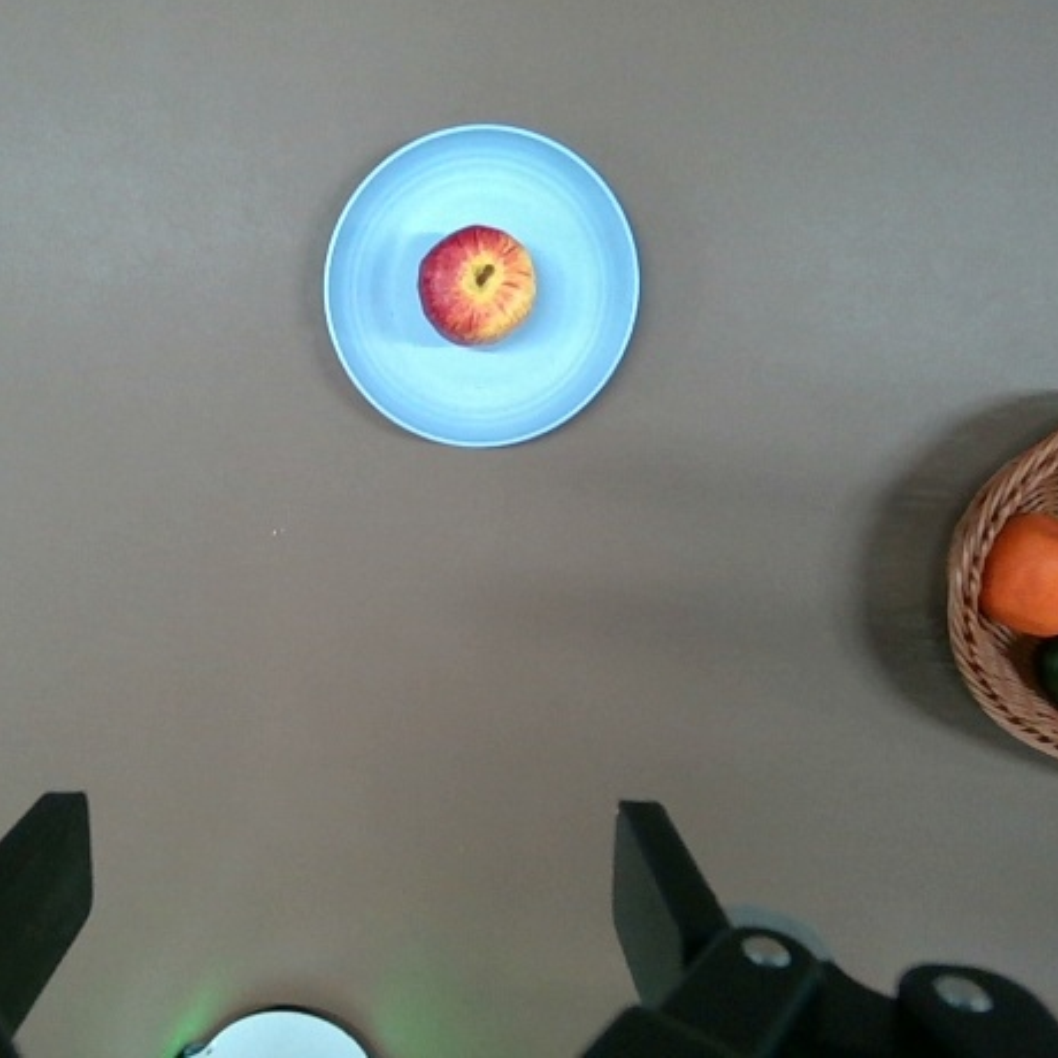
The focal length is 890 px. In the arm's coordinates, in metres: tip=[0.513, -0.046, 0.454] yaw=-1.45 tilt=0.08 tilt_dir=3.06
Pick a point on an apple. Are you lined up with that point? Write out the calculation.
Apple: pixel (477, 277)
Going straight down, the gripper lands at: (406, 493)
Gap right in the image ≈ 0.046 m
Gap up in the image ≈ 0.137 m
Image right, in the arm's axes = (cos(yaw), sin(yaw)) = (cos(-1.45), sin(-1.45)) = (0.121, -0.993)
Image up, in the arm's axes = (-sin(yaw), cos(yaw)) = (0.993, 0.121)
Move = gap right × image right + gap up × image up = 0.046 × (0.121, -0.993) + 0.137 × (0.993, 0.121) = (0.142, -0.029) m
New position = tip + move = (0.513, -0.046) + (0.142, -0.029) = (0.655, -0.075) m
Length of the move = √(0.142² + (-0.029)²) = 0.145 m
Lined up (within 0.02 m)? 0.145 ≥ 0.02, so no
